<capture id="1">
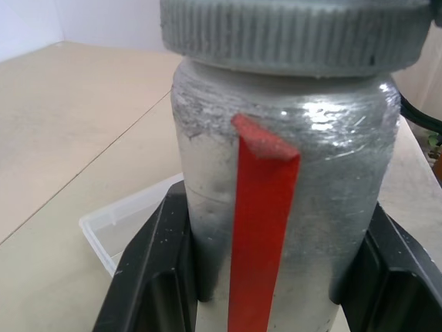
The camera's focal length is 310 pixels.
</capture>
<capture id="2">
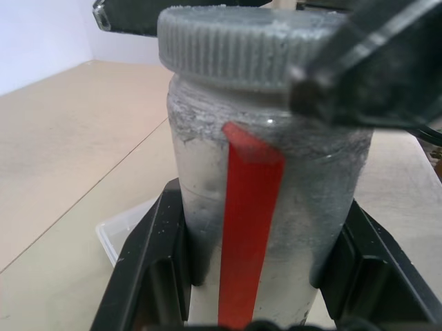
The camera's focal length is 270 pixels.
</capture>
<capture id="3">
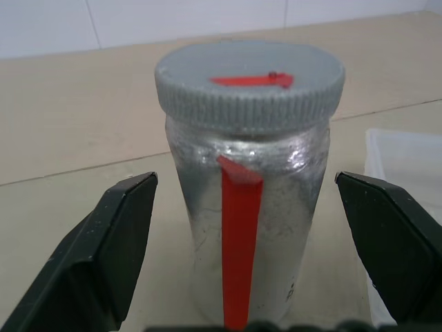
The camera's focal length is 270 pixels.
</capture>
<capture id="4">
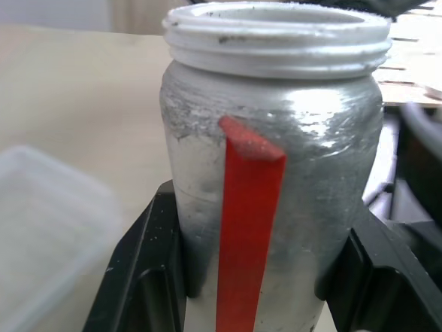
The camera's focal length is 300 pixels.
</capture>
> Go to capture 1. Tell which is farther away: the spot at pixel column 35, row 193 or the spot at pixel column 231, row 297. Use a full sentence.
Of the spot at pixel column 35, row 193 and the spot at pixel column 231, row 297, the more remote from the camera is the spot at pixel column 35, row 193.
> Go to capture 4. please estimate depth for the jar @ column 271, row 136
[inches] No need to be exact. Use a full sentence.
The jar @ column 271, row 136 appears at a camera distance of 2 inches.
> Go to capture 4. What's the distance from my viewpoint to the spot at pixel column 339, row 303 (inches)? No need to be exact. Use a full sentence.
The depth of the spot at pixel column 339, row 303 is 3 inches.
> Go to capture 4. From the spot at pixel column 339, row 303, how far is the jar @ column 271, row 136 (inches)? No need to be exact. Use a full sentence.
The actual distance between the spot at pixel column 339, row 303 and the jar @ column 271, row 136 is close to 2 inches.
